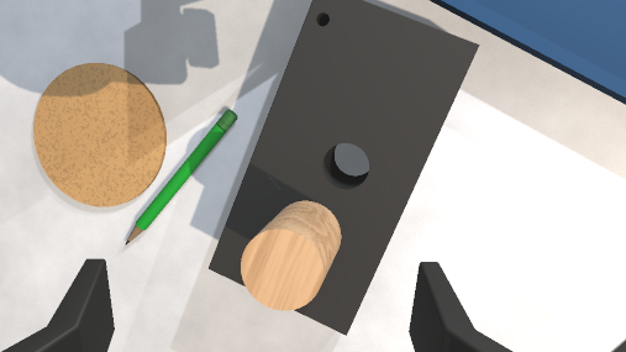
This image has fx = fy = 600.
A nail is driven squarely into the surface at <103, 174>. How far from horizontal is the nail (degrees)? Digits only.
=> 90
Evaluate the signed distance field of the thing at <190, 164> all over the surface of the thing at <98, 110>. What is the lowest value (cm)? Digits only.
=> 1
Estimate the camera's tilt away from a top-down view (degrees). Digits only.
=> 14
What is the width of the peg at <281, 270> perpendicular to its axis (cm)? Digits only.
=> 4
